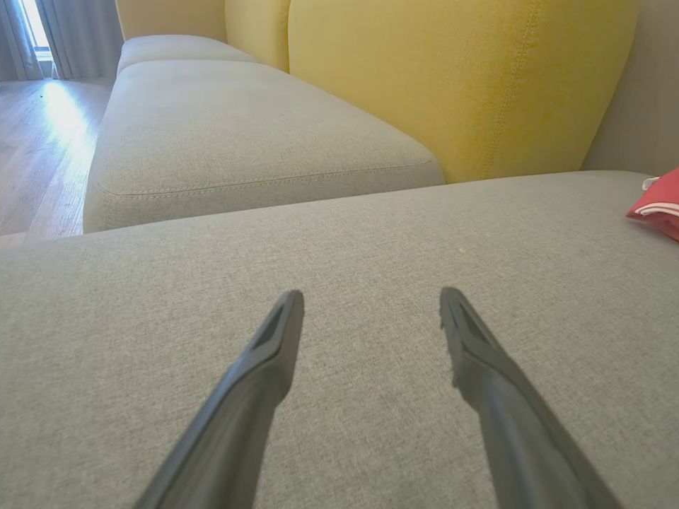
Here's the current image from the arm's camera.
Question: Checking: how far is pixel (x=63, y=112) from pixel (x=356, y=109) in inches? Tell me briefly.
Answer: Looks like 82.0 in.

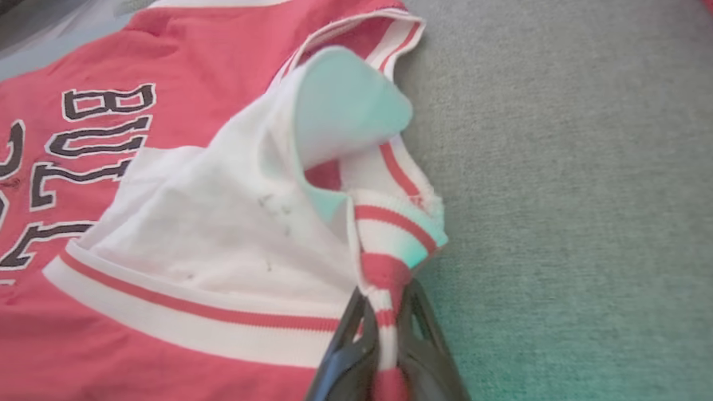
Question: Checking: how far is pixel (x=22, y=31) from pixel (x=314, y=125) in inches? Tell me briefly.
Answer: Looks like 100.4 in.

